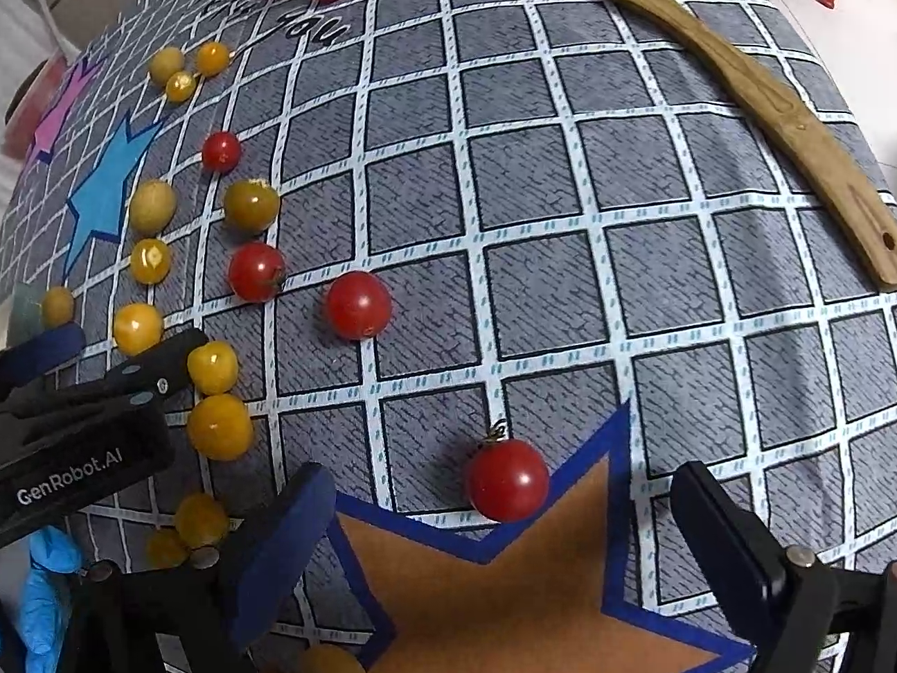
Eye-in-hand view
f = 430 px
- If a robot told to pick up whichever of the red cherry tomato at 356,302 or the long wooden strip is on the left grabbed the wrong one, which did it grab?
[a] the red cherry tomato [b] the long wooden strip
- b
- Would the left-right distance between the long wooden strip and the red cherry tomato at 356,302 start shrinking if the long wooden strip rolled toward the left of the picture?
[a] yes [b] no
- a
